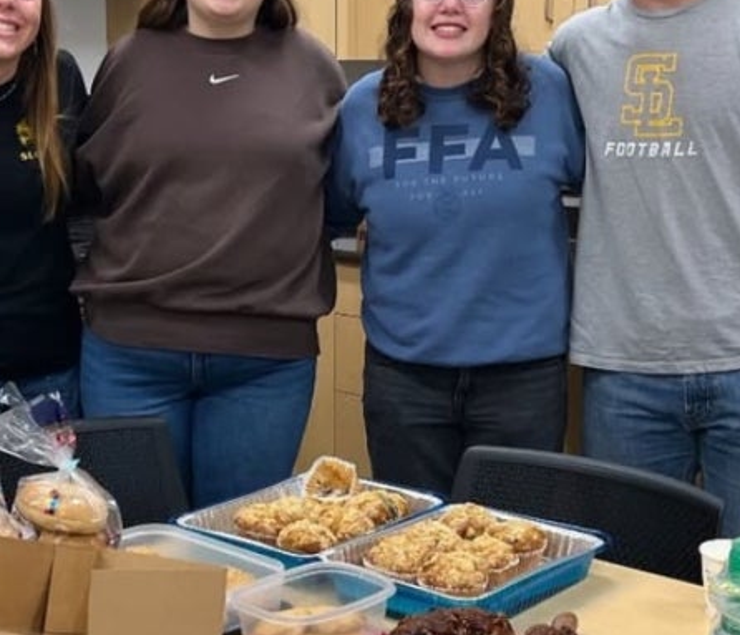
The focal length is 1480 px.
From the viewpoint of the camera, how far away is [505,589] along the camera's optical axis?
5.77ft

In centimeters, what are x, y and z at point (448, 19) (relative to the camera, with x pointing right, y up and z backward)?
(12, 49, -250)

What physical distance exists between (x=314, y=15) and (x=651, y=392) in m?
2.38

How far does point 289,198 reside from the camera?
2.62 m

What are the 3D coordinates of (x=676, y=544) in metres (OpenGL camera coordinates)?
(0.42, -0.32, -2.11)

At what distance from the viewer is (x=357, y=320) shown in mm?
4418

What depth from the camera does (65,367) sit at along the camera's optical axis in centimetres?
266

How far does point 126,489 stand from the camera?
7.61 ft

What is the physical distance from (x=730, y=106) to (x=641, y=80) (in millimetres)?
153

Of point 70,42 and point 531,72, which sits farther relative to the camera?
point 70,42

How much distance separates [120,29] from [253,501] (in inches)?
116

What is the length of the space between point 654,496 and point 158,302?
36.7 inches

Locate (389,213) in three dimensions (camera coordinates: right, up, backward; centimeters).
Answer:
(3, 18, -259)

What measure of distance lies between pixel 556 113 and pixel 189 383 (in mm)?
781

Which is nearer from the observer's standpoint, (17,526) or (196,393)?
(17,526)

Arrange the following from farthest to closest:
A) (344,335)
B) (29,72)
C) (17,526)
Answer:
(344,335)
(29,72)
(17,526)

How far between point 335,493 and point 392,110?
2.64ft

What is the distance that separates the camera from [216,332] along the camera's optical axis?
2593 mm

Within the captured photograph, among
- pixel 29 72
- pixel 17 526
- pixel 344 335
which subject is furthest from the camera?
pixel 344 335

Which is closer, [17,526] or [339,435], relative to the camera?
[17,526]

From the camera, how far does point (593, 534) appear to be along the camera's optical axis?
1.96 meters

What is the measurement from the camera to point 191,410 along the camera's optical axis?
267 cm

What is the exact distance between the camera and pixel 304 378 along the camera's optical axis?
269 cm
